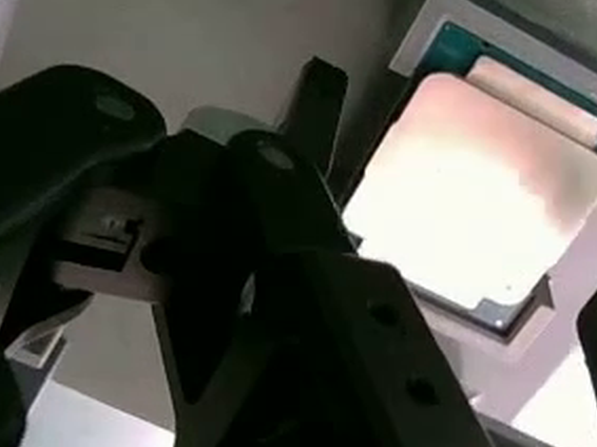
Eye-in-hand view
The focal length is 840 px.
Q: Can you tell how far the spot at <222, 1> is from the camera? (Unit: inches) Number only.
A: 6.4
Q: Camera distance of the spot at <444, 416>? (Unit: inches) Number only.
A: 3.0
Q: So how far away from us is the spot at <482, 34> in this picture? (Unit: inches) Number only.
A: 5.8
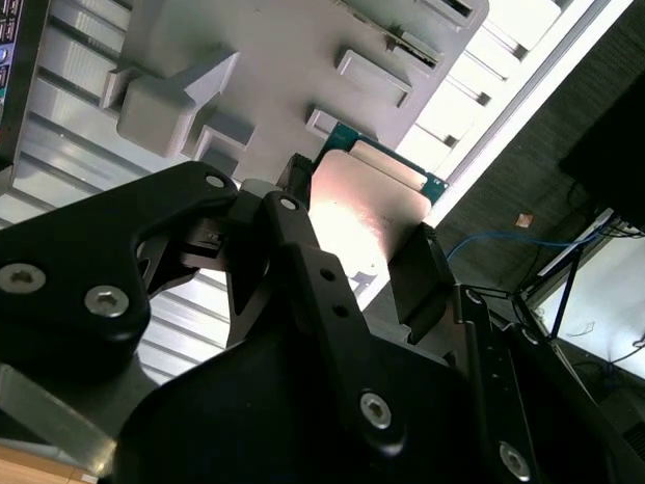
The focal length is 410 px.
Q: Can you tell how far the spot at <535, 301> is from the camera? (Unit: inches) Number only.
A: 52.4
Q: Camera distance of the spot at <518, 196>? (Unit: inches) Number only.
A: 50.5
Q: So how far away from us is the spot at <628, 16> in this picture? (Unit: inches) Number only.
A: 39.8
